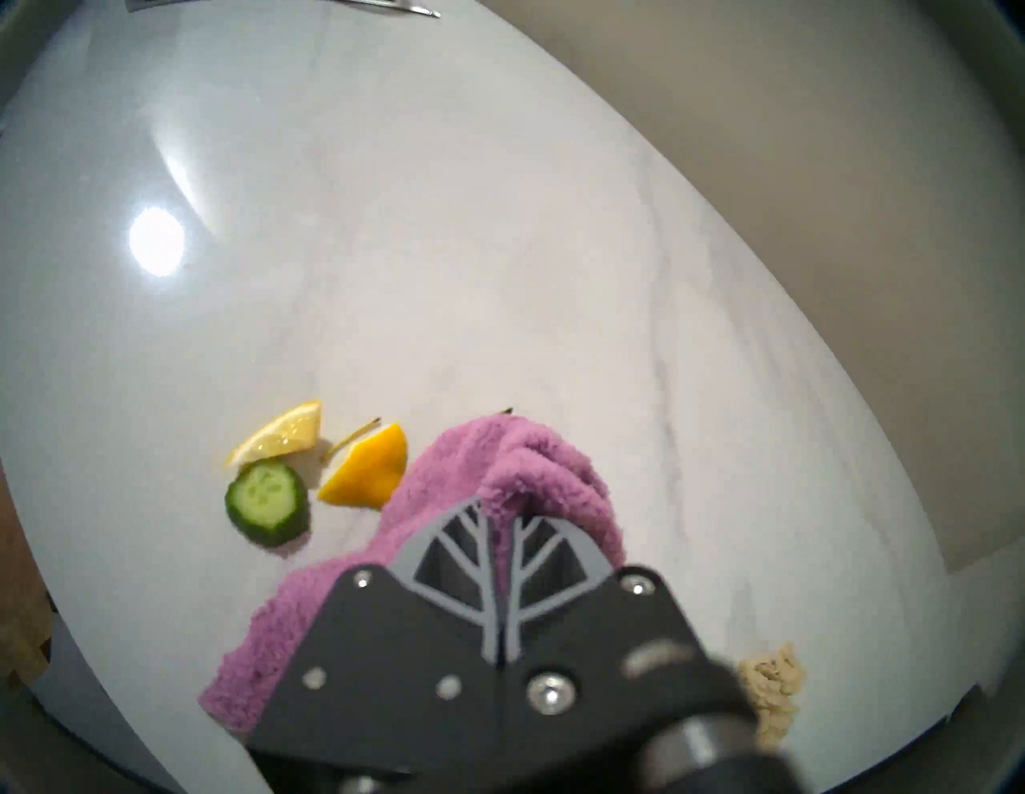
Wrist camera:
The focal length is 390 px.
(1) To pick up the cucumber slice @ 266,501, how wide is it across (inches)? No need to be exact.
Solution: About 1 in.
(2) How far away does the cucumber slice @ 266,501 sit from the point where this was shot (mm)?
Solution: About 121 mm.
